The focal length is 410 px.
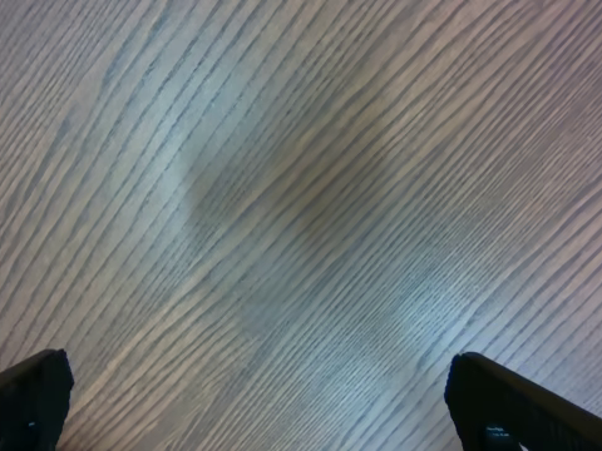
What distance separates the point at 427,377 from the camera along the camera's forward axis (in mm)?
303

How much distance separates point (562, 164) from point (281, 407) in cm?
25.2

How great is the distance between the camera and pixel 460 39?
0.257m

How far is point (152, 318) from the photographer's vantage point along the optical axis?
0.271m

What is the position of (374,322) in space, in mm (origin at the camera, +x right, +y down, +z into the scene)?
(50, 67, 289)

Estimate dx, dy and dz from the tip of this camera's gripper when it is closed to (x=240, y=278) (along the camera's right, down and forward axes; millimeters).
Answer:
(-31, 1, 178)

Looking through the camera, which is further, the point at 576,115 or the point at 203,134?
the point at 576,115

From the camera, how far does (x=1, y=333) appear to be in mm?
261

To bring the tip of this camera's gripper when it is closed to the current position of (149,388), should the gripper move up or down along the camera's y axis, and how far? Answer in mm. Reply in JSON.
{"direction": "down", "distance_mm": 83}

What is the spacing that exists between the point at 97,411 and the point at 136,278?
0.353 feet

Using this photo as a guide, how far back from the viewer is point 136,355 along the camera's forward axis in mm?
275

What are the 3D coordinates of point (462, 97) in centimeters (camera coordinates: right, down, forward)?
(10.0, -8.0, 26.4)

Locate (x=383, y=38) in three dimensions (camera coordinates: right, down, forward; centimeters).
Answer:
(4.9, -11.4, 25.1)

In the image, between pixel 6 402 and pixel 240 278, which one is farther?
pixel 240 278

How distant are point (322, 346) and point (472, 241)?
0.124 meters

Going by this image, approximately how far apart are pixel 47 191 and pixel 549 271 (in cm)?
34.1

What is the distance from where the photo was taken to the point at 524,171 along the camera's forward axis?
0.916 ft

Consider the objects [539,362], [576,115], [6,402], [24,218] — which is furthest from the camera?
[539,362]

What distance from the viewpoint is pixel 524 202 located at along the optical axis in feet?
0.931

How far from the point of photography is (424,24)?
253 mm

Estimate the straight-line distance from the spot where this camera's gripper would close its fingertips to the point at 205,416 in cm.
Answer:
23.0

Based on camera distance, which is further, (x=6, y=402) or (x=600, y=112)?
(x=600, y=112)

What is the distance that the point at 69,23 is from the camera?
0.228m

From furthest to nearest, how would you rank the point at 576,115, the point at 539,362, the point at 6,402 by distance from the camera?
1. the point at 539,362
2. the point at 576,115
3. the point at 6,402

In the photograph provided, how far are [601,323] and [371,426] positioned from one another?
0.178m

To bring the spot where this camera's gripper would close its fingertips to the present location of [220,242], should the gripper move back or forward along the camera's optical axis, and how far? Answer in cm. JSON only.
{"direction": "forward", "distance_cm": 17.1}
